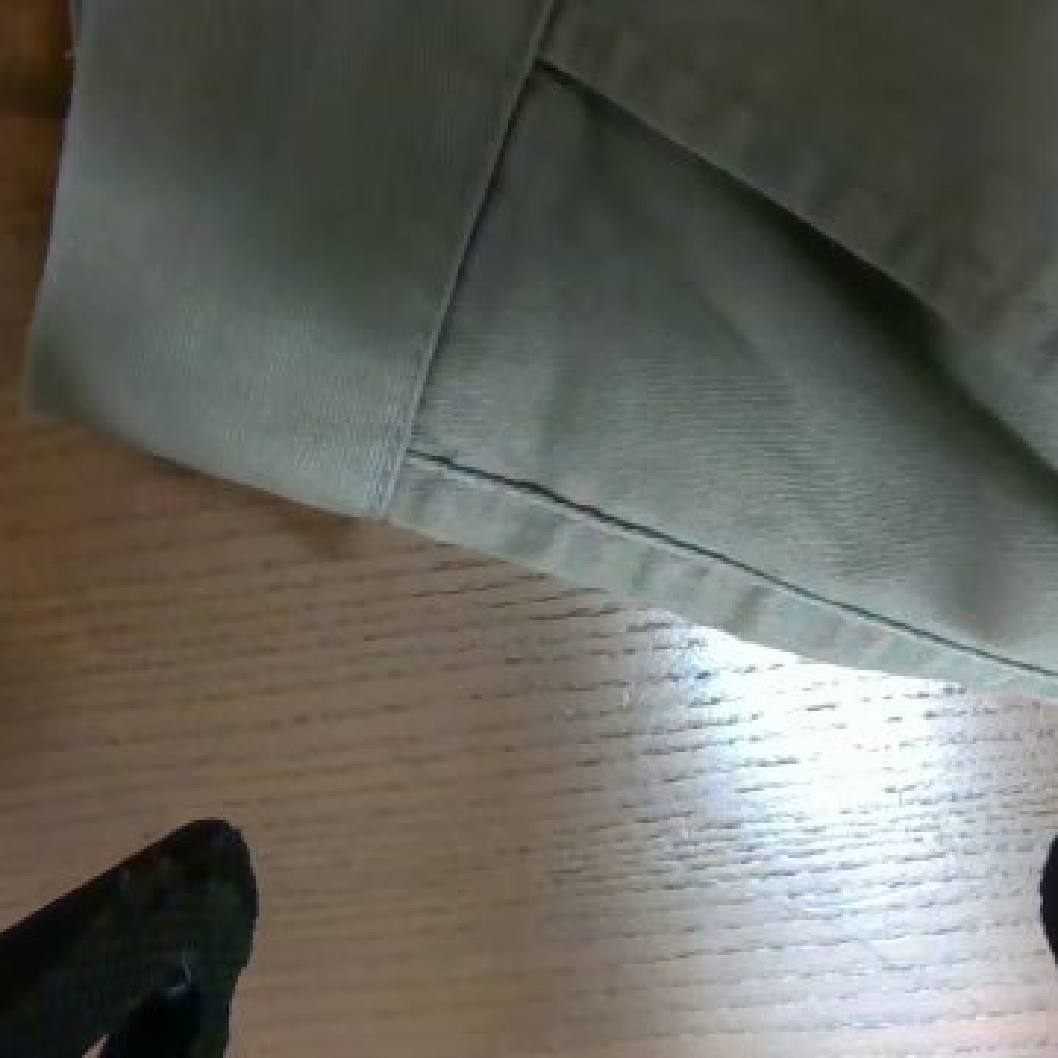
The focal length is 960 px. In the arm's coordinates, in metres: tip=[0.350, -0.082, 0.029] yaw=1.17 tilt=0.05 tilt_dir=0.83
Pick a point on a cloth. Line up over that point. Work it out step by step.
Cloth: pixel (983, 339)
Going straight down, the gripper lands at: (635, 643)
Gap right in the image ≈ 0.039 m
Gap up in the image ≈ 0.044 m
Image right, in the arm's axes = (cos(yaw), sin(yaw)) = (cos(1.17), sin(1.17)) = (0.390, 0.921)
Image up, in the arm's axes = (-sin(yaw), cos(yaw)) = (-0.921, 0.390)
Move = gap right · image right + gap up · image up = 0.039 · (0.390, 0.921) + 0.044 · (-0.921, 0.390) = (-0.025, 0.053) m
New position = tip + move = (0.350, -0.082) + (-0.025, 0.053) = (0.325, -0.029) m
Distance to move = √((-0.025)² + 0.053²) = 0.059 m
Already lined up (within 0.02 m)? 0.059 ≥ 0.02, so no
